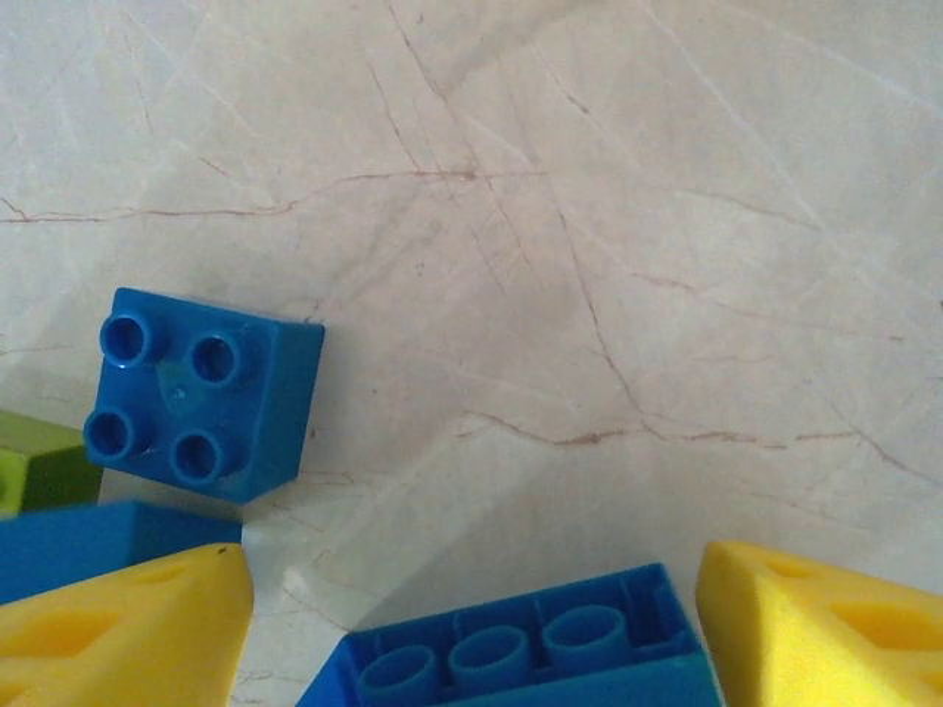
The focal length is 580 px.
(1) For the half-hidden blue brick @ (103,528) and the longer blue brick @ (516,654), which is farther from the gripper's fingertips?
Solution: the half-hidden blue brick
(2) Which vertical direction in the image leads the gripper toward the square blue brick @ (205,395)?
Solution: up
(3) Left or right: which way does the square blue brick @ (205,395) travel to reach the longer blue brick @ (516,654) in this shot?
Solution: right
